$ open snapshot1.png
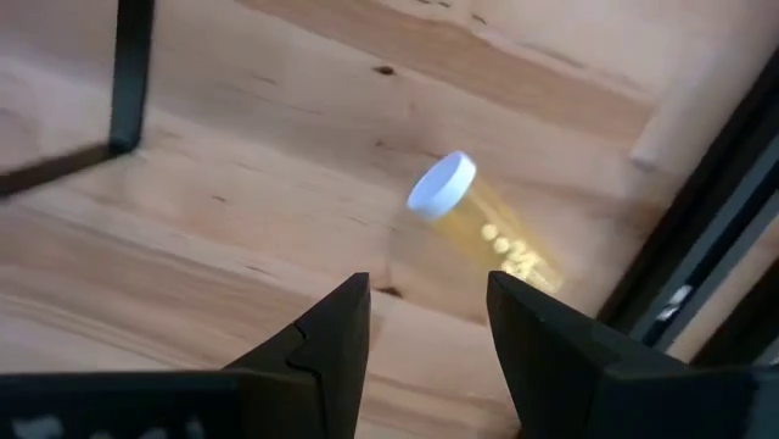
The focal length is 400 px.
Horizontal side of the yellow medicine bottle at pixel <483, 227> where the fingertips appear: left
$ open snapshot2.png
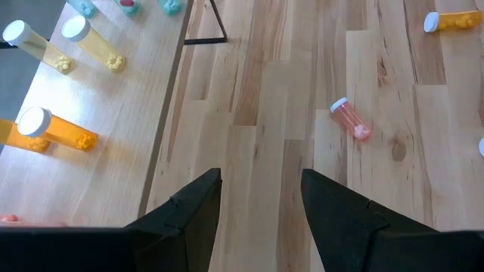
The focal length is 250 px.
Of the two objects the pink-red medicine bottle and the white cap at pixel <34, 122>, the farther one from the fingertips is the pink-red medicine bottle.
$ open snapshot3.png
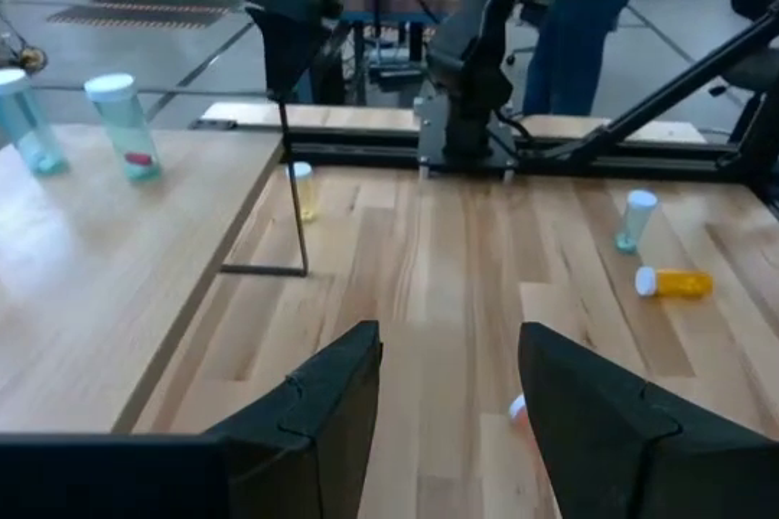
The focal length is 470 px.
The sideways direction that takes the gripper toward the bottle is left.
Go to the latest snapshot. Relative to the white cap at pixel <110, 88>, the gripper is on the right.
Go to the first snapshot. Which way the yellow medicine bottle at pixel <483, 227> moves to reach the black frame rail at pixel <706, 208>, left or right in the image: right.
